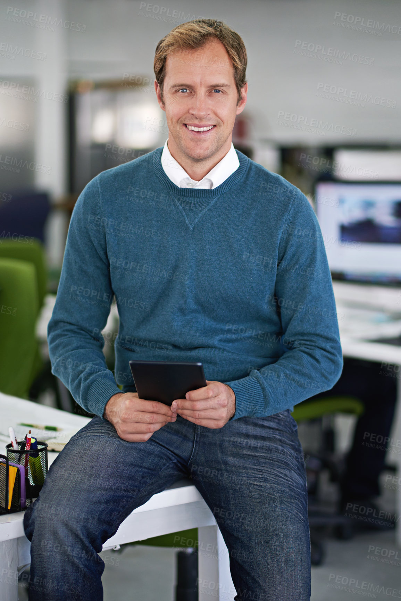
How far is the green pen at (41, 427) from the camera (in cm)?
283.7
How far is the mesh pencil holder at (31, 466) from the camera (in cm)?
259.2
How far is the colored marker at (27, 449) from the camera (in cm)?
258.8
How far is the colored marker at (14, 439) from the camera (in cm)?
259.9
